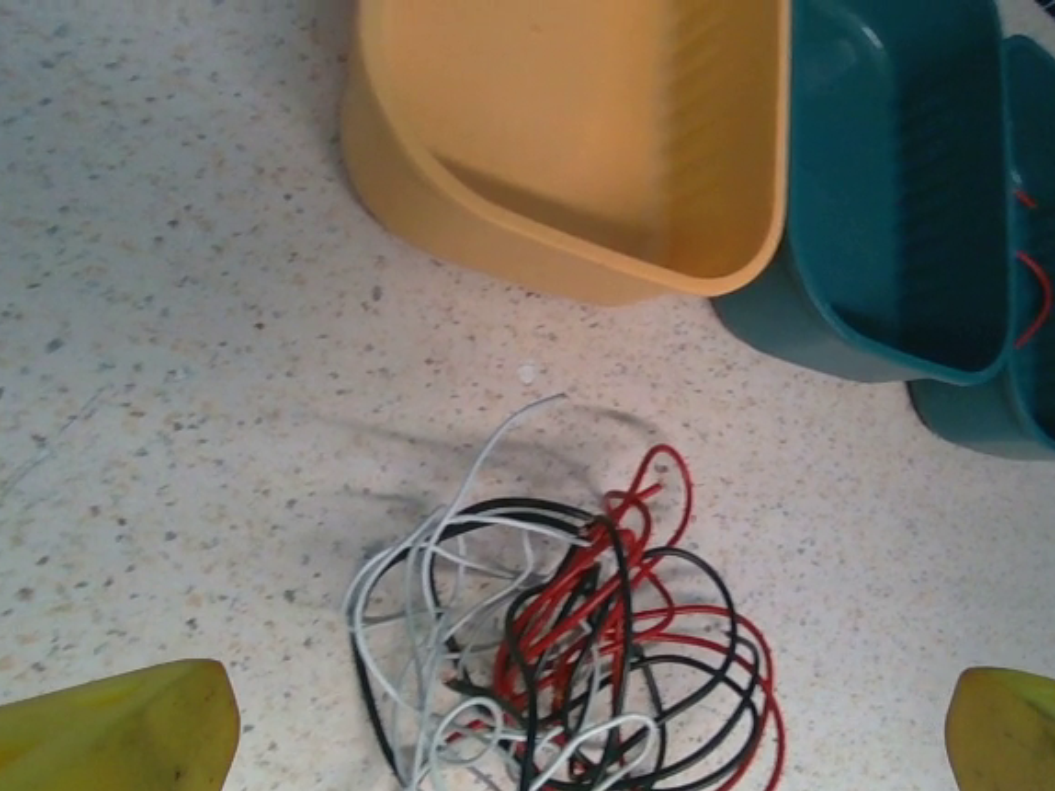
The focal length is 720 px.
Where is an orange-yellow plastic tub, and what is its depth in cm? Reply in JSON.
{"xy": [576, 148], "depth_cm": 30.0}
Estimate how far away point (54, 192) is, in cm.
20.0
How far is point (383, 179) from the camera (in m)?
0.22
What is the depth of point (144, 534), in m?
0.20
